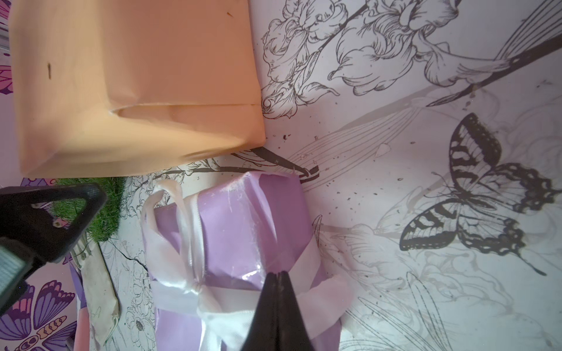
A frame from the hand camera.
- Straight-line distance, gripper fingertips to the white ribbon at 225,307? (Unit: cm)
- 4.4 cm
